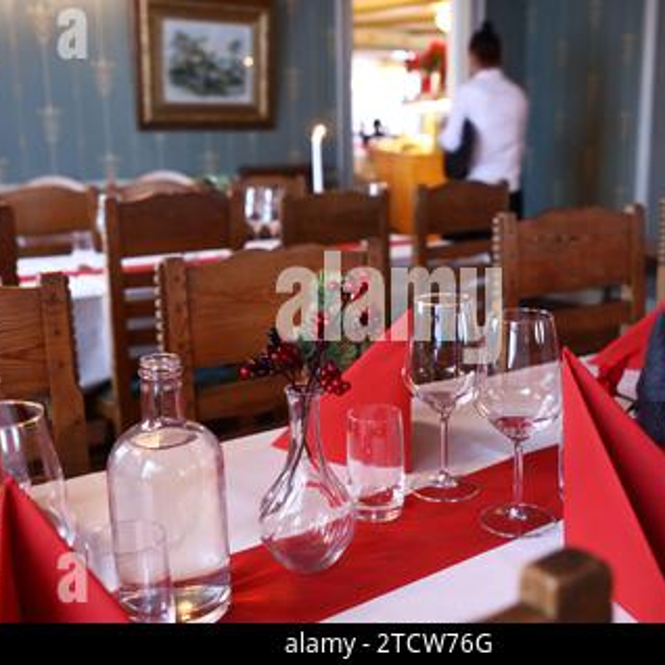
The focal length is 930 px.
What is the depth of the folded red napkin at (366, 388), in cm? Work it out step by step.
Edges: (405, 314), (409, 472)
Actual size ≈ 18.3 cm
Size in the image = √((409 − 405)² + (472 − 314)²) = 158 px
Distance = focal length × actual size ÷ size in the image = 930 × 18.3 ÷ 158 = 107.7 cm
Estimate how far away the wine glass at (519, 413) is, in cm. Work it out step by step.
Edges: (518, 307), (518, 538)
Actual size ≈ 23.7 cm
Size in the image = 538 − 307 = 231 px
Distance = focal length × actual size ÷ size in the image = 930 × 23.7 ÷ 231 = 95.4 cm
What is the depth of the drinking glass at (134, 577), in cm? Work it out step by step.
Edges: (133, 519), (133, 621)
Actual size ≈ 7.9 cm
Size in the image = 621 − 519 = 102 px
Distance = focal length × actual size ÷ size in the image = 930 × 7.9 ÷ 102 = 72.0 cm
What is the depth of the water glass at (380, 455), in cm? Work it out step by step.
Edges: (376, 404), (376, 521)
Actual size ≈ 12.2 cm
Size in the image = 521 − 404 = 117 px
Distance = focal length × actual size ÷ size in the image = 930 × 12.2 ÷ 117 = 97.0 cm
